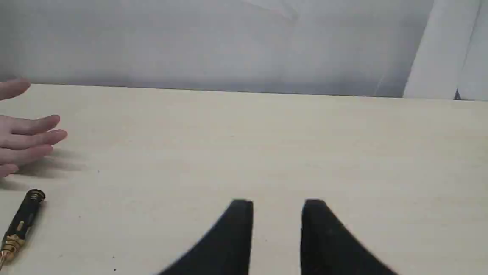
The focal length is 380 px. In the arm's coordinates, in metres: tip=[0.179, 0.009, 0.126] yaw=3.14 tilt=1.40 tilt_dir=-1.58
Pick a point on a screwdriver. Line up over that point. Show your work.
Screwdriver: pixel (19, 228)
Spot straight below the gripper: below the picture
Error right in the picture ≈ -0.220 m
Error up in the picture ≈ 0.164 m
Picture right, in the arm's axes = (cos(yaw), sin(yaw)) = (cos(3.14), sin(3.14)) = (-1.000, 0.002)
Picture up, in the arm's axes = (-sin(yaw), cos(yaw)) = (-0.002, -1.000)
Move = error right * picture right + error up * picture up = -0.220 * (-1.000, 0.002) + 0.164 * (-0.002, -1.000) = (0.220, -0.164) m
Target = tip + move = (0.179, 0.009) + (0.220, -0.164) = (0.399, -0.155) m
Distance to move = sqrt(0.220^2 + (-0.164)^2) = 0.274 m
Lined up before moving (within 0.02 m)? 0.274 >= 0.02, so no
